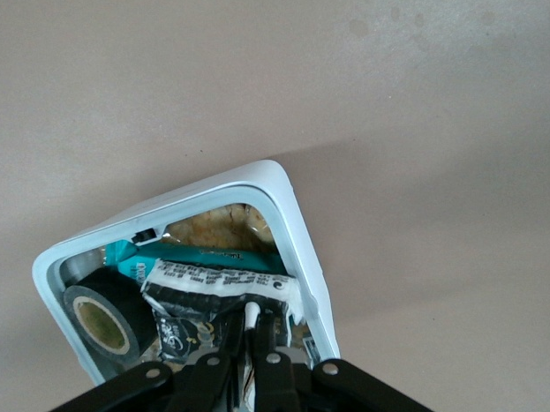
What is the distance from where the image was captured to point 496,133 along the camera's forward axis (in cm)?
26.1

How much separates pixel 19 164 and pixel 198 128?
0.170 meters

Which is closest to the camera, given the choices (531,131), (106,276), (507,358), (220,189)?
(220,189)

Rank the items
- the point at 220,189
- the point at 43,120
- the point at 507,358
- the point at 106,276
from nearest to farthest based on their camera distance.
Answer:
1. the point at 220,189
2. the point at 106,276
3. the point at 43,120
4. the point at 507,358

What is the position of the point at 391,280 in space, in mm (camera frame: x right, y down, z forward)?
(103, 67, 303)

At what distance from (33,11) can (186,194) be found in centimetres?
22.9

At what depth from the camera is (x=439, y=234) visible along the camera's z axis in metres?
0.287

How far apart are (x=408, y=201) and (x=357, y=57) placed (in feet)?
0.396

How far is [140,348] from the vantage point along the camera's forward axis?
0.621 ft

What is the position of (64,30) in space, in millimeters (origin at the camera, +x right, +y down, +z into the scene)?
(-167, -139, 268)

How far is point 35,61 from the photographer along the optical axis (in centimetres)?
27.7

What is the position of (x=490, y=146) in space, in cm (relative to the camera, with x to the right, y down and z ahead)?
(16.8, -4.6, 26.4)

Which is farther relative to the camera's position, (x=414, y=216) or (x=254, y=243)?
(x=414, y=216)

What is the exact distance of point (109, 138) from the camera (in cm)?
28.8

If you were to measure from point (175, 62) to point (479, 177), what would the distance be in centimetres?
25.8

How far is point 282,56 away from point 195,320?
0.650 ft

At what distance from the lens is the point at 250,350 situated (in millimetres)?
133

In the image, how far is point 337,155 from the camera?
10.85 inches

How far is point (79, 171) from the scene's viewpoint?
0.298m

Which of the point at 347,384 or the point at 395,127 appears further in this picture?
the point at 395,127

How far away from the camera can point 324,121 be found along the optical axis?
0.269 meters

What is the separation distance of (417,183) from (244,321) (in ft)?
0.634
